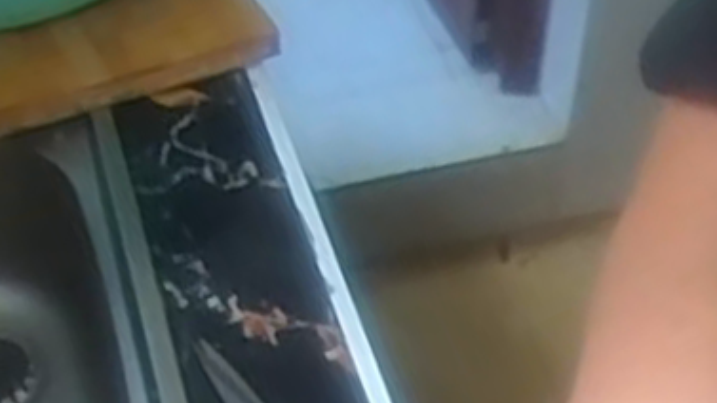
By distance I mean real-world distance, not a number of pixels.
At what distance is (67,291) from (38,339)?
0.132 feet

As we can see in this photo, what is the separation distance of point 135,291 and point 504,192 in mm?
1259

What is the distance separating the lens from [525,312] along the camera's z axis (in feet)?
6.668

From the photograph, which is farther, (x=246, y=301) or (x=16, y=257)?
(x=16, y=257)

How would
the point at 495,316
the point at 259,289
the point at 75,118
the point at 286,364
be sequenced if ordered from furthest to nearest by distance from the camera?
the point at 495,316
the point at 75,118
the point at 259,289
the point at 286,364

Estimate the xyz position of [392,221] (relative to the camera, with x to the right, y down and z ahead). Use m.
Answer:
(0.049, 0.029, 1.949)

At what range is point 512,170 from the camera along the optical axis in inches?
78.69

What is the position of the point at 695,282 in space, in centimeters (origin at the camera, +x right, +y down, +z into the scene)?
(6.8, 1.7, 27.6)

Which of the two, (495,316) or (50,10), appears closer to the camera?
(50,10)

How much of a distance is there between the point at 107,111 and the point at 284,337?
0.815ft

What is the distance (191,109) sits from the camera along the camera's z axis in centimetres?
94.6

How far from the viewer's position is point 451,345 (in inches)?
78.32

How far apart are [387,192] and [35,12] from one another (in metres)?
1.029

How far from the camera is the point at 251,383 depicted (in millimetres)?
749

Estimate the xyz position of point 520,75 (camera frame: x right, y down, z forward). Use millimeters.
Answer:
(247, -193, 2101)

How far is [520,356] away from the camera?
2.025m

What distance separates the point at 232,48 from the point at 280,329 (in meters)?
0.272

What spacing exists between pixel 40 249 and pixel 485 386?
116.0 cm

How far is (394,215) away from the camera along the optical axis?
195.1 centimetres

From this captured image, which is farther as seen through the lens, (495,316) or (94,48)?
(495,316)

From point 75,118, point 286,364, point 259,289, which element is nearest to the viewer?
point 286,364

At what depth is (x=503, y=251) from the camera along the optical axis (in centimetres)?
201.3

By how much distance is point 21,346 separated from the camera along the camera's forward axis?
3.133ft
